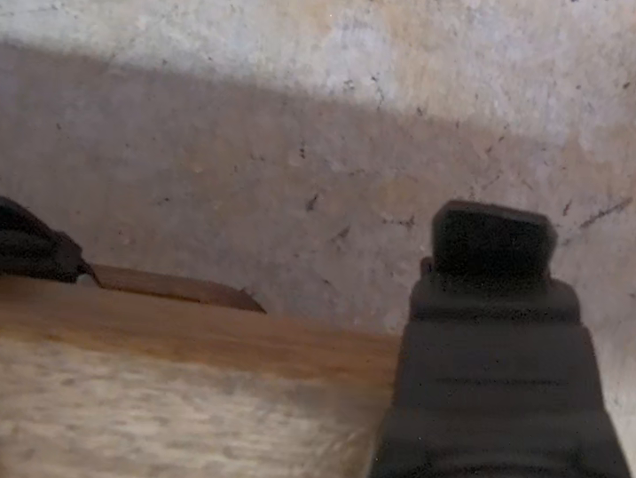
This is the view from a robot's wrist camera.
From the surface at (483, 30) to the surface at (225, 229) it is 0.10 meters.
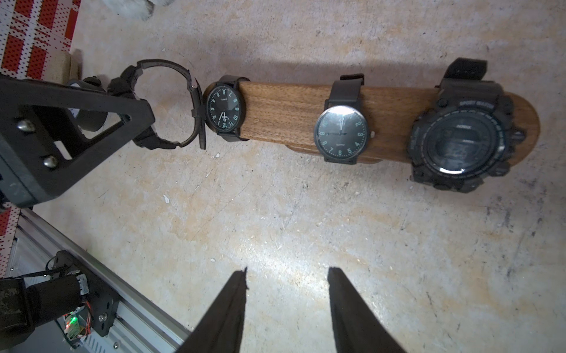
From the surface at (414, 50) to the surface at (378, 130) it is 0.14 meters.
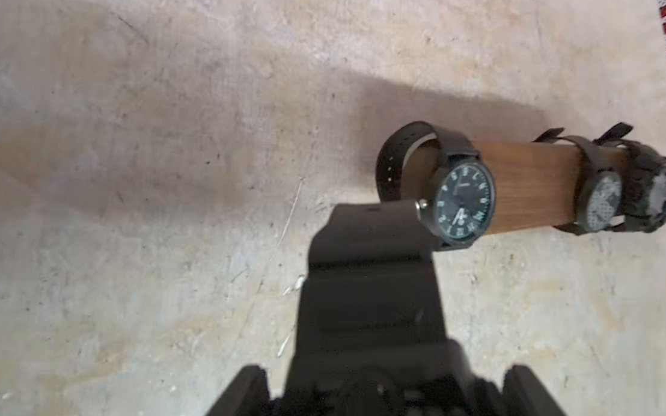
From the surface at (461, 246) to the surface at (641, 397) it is 0.36 meters.
